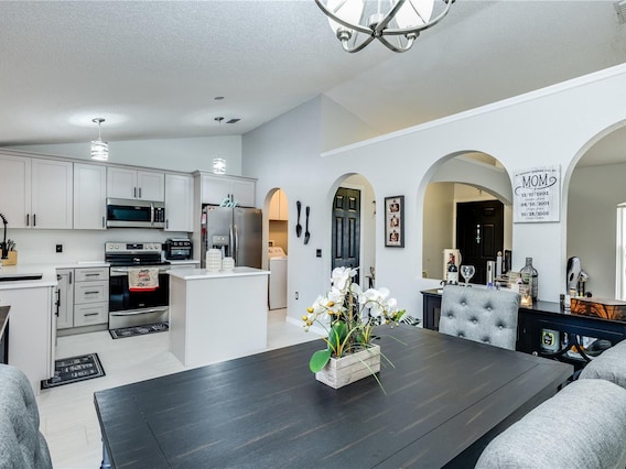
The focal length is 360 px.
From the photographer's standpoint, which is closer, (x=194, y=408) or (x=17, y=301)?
(x=194, y=408)

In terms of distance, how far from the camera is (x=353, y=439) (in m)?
1.01

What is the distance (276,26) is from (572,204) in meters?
5.43

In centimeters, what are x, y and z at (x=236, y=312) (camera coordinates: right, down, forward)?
(-82, 84, 387)

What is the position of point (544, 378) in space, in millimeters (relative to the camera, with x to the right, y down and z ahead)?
(956, 592, 1434)

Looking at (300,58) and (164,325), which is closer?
(300,58)

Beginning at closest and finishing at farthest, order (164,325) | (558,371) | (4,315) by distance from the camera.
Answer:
(558,371)
(4,315)
(164,325)

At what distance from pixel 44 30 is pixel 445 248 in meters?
6.84

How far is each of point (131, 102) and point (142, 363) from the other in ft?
9.14

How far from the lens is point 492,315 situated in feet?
6.86

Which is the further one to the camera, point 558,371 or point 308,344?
point 308,344

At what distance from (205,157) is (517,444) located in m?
6.62

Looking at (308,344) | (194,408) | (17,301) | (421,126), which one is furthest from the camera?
(421,126)

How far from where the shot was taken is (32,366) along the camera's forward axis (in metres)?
3.00

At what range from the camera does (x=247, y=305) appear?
3951 millimetres

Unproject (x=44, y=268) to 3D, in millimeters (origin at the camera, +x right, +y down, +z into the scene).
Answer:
(-3255, 408, 4426)

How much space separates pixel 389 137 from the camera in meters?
3.96

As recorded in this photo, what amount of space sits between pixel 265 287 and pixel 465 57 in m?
3.36

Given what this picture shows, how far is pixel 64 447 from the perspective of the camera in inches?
91.5

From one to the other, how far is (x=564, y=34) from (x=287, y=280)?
4.87 meters

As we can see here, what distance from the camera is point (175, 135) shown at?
5993mm

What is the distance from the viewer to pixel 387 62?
13.6ft

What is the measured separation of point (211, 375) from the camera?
1451mm
